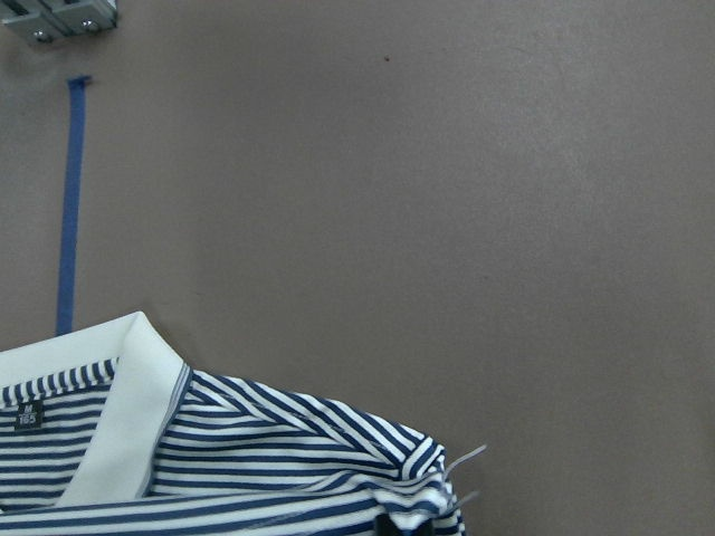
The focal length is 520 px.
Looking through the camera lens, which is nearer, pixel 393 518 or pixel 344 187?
pixel 393 518

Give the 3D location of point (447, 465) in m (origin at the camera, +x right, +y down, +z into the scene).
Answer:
(0.039, 0.089, 0.230)

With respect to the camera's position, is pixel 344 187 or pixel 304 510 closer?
pixel 304 510

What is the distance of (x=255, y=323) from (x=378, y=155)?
0.348ft

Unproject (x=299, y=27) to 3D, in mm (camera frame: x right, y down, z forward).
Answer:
(-33, -134, 290)

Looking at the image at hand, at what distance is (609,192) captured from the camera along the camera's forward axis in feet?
0.792

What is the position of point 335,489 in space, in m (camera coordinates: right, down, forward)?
(-0.010, 0.096, 0.221)

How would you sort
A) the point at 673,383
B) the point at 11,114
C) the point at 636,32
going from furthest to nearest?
the point at 11,114, the point at 636,32, the point at 673,383

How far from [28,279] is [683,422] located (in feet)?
1.094

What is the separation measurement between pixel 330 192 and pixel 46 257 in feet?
0.541

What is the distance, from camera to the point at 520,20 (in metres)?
0.267

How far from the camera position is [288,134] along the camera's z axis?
27.8cm

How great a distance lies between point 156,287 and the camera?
27.3 centimetres

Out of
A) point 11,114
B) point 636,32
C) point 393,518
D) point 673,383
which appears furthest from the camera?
point 11,114

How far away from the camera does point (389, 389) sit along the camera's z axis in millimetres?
241

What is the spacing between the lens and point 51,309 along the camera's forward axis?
28.2cm

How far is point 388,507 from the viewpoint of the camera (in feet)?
0.669

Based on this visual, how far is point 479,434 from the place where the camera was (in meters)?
0.229

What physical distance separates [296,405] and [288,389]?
1.1cm

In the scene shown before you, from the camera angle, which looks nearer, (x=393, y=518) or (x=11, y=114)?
(x=393, y=518)

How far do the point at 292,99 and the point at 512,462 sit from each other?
21.2 centimetres

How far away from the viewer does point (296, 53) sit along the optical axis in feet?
0.942

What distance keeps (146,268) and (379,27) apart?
0.595 ft
